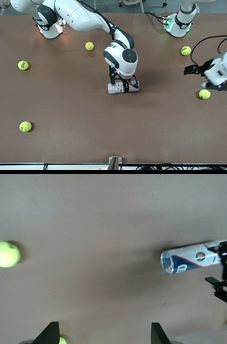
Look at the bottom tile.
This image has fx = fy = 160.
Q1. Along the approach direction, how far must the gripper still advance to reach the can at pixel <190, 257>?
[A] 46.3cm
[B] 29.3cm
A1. [B]

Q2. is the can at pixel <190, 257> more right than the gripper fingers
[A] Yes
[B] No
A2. [A]

